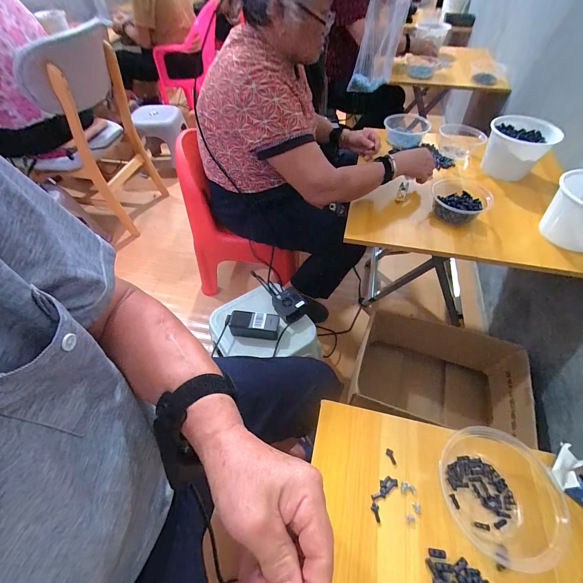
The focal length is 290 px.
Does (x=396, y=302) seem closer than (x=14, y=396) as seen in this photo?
No

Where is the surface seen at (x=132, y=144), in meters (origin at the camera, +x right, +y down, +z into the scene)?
(-0.873, -0.809, 1.614)

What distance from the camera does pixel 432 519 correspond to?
371 millimetres

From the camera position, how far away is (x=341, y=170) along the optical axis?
0.72 meters

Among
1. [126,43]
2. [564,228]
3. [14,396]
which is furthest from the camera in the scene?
[126,43]

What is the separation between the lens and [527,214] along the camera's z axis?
2.508 ft

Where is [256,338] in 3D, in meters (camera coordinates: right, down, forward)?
(-0.099, 0.133, 0.822)

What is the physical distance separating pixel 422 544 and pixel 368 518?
6.7cm

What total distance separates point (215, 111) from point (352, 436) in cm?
78.7

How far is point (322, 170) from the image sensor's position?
2.339ft

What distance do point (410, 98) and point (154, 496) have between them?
2.11 meters

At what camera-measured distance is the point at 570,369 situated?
73.1 cm

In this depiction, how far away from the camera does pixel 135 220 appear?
165.6 centimetres

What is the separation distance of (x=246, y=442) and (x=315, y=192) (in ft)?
2.23

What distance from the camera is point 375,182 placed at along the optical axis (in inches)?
29.72

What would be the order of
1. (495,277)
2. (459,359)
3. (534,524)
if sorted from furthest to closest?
(495,277) → (459,359) → (534,524)

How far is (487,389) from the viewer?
0.88 meters

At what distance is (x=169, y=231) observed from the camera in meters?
1.61

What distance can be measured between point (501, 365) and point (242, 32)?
1125 mm

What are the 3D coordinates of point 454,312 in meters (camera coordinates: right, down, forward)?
(0.645, 0.083, 1.163)

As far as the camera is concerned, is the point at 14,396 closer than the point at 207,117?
Yes

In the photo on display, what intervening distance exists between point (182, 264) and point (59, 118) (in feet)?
2.36
